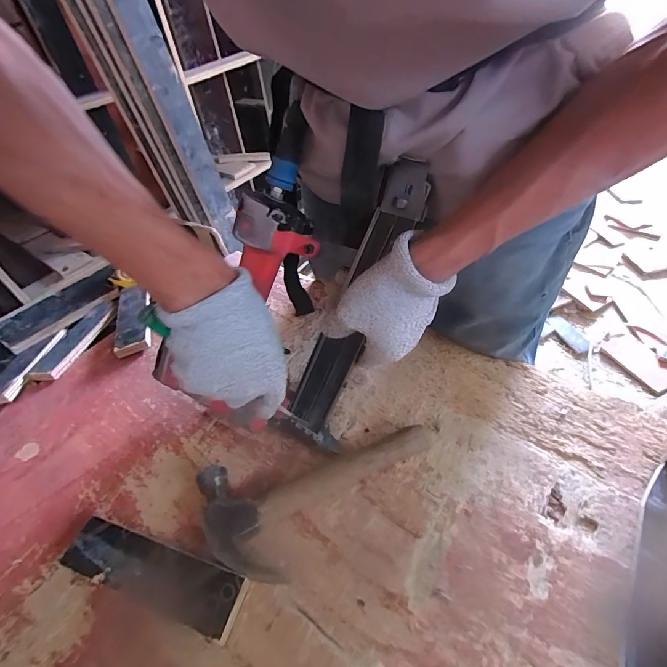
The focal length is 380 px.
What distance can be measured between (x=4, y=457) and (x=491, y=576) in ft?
1.873

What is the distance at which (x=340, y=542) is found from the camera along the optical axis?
14.70 inches

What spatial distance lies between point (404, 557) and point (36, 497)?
41.2 centimetres

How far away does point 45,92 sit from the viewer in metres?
0.227

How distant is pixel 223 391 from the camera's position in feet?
1.012

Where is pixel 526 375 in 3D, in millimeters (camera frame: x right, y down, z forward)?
(252, 53, 492)

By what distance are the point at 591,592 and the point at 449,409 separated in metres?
0.201

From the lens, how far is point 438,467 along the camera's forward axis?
417mm

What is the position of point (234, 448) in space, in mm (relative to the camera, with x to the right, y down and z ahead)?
(-116, 134, 454)

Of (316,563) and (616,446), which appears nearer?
(316,563)

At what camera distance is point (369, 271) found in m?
0.312

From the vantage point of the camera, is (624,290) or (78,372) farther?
(624,290)

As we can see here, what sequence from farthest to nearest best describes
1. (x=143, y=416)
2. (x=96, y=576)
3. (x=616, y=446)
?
(x=143, y=416) → (x=616, y=446) → (x=96, y=576)

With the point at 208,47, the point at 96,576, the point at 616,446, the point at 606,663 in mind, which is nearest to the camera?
the point at 606,663

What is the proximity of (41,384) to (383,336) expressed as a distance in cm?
54.4

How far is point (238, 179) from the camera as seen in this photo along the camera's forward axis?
3.996 ft

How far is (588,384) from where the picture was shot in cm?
123.4

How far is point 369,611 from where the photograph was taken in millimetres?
336

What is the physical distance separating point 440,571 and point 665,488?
226 millimetres

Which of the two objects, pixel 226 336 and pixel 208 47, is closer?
pixel 226 336

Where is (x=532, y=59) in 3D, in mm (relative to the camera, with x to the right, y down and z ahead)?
(138, -191, 251)

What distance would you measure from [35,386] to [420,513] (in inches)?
22.35

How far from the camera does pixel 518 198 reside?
9.93 inches
